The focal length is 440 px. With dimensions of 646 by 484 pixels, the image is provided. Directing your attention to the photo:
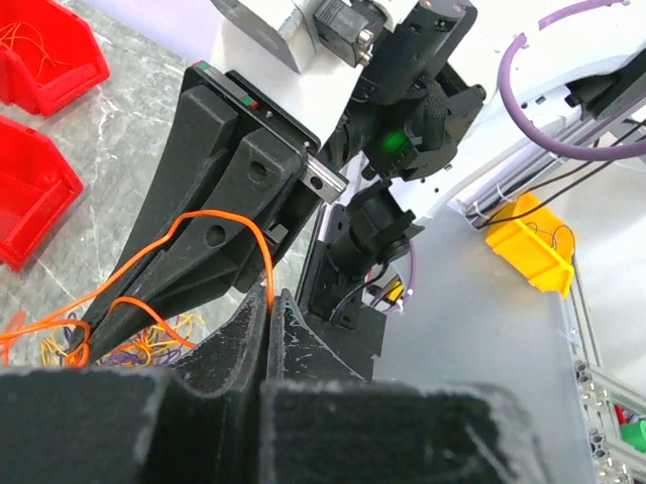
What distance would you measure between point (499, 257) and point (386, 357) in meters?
0.375

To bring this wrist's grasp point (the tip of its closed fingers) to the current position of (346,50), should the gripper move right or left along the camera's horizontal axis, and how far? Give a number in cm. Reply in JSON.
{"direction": "right", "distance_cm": 2.5}

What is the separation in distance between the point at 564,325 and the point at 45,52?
939 mm

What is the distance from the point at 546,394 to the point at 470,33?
590 millimetres

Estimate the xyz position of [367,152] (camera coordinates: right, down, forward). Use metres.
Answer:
(0.029, -0.059, 0.290)

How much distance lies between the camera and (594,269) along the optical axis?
94.2 centimetres

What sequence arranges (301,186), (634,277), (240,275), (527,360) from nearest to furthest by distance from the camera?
(301,186)
(240,275)
(527,360)
(634,277)

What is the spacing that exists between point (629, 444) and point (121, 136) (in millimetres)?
889

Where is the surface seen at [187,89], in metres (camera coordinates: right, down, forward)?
(-0.055, -0.062, 0.172)

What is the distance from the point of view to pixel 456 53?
0.307m

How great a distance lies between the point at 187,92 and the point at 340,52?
2.31 inches

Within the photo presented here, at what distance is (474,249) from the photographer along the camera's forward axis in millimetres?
806

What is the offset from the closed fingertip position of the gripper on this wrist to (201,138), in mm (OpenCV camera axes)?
(-30, -58, 16)

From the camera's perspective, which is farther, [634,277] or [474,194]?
[634,277]

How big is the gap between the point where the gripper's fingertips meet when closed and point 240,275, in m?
0.080

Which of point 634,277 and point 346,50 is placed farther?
point 634,277

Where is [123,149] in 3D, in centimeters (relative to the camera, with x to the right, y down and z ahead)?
(-25.7, -11.9, 54.3)

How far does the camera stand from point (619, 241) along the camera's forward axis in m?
0.916

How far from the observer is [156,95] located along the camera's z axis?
624 mm

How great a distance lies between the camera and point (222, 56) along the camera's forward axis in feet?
0.563

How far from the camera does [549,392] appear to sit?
701 millimetres

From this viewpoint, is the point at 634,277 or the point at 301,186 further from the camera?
the point at 634,277

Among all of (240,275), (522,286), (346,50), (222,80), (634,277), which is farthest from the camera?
(634,277)

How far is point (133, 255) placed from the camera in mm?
179

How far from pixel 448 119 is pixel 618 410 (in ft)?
2.384

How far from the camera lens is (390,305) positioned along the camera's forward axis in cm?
62.4

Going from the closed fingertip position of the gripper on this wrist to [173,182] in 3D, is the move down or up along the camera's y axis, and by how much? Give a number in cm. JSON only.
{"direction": "up", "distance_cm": 4.3}
